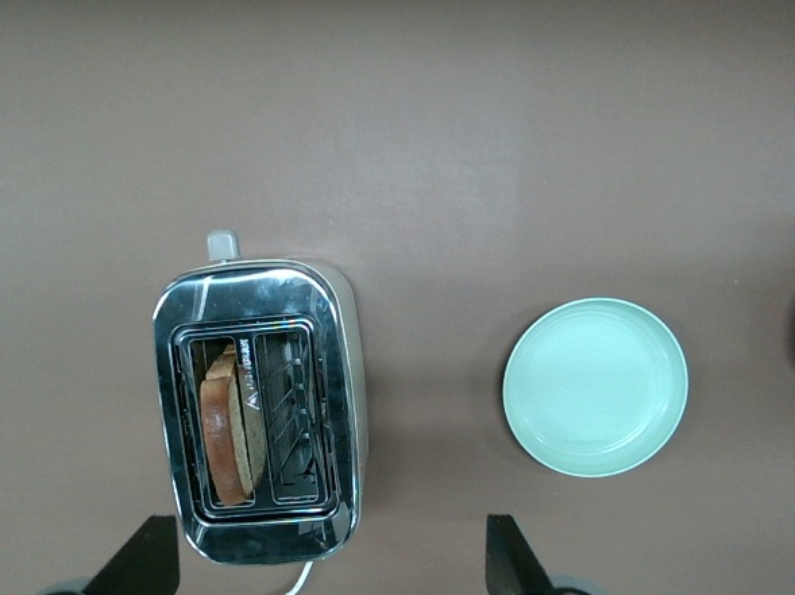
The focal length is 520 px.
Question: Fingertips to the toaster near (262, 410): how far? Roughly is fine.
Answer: 27 cm.

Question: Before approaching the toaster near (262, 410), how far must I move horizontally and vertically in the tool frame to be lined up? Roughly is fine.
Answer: 7 cm to the left; 3 cm down.

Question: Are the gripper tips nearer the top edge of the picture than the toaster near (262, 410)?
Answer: No.

